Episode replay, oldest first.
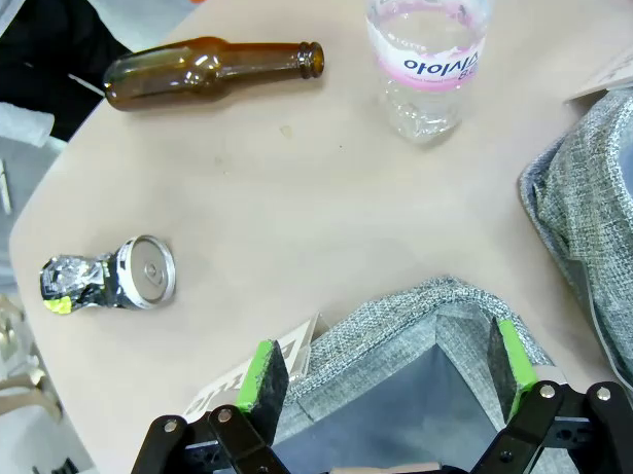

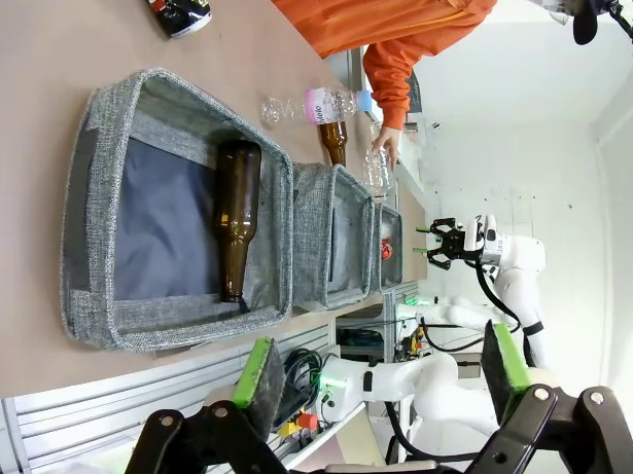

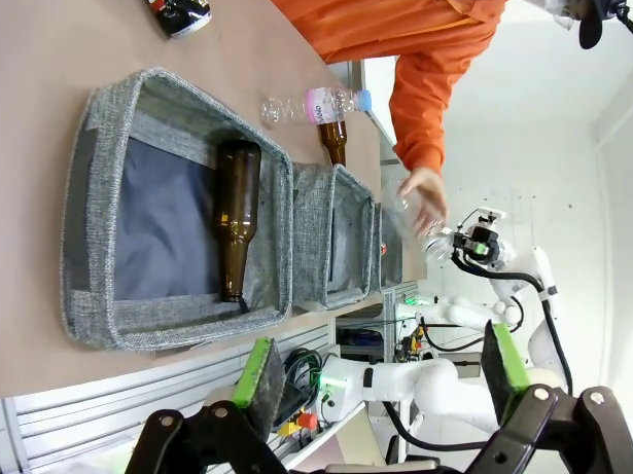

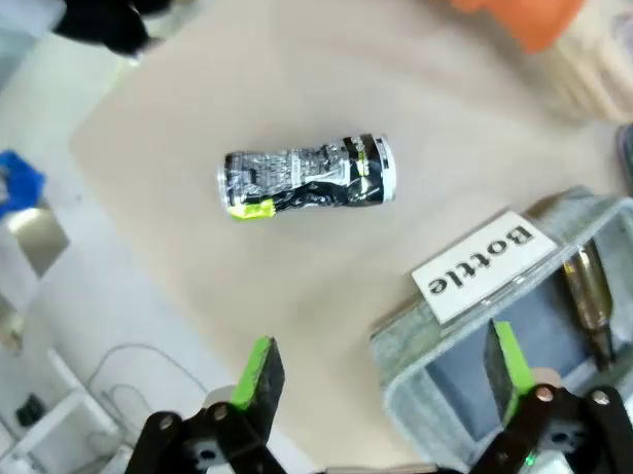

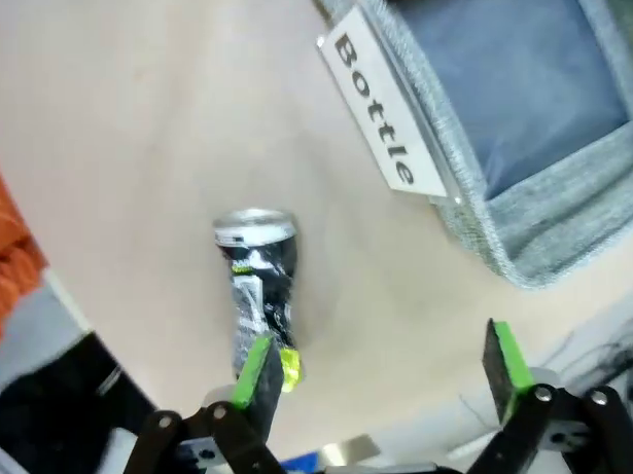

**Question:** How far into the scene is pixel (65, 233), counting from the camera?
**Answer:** About 28.6 cm.

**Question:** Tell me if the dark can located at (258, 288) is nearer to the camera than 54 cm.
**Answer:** Yes.

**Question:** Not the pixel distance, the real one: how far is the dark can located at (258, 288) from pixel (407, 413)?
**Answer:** About 21.1 cm.

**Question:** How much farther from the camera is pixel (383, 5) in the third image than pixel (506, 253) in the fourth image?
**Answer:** 37.0 cm.

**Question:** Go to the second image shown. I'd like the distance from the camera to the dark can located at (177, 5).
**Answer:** About 33.2 cm.

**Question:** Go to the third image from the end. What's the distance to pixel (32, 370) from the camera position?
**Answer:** About 22.4 cm.

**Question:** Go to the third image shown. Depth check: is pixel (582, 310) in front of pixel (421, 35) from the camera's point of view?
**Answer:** No.

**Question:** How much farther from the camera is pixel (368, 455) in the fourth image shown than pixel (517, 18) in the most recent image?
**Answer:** 15.5 cm.

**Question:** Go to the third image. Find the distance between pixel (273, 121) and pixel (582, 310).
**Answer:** About 362.6 cm.

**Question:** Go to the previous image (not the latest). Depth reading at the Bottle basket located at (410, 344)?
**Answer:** About 27.5 cm.

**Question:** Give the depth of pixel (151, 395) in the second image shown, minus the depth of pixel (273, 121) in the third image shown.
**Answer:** -8.1 cm.

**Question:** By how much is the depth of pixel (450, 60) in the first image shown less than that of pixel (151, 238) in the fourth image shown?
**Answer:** 19.1 cm.

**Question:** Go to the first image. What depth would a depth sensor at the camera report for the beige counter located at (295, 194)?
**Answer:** About 26.4 cm.

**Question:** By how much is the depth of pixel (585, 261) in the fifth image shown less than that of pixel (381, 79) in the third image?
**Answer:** 122.6 cm.

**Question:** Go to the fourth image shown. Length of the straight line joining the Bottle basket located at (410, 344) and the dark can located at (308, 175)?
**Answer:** About 15.1 cm.

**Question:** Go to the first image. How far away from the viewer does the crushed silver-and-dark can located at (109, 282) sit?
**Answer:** About 24.2 cm.

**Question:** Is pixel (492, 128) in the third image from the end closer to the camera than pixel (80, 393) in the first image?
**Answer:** No.

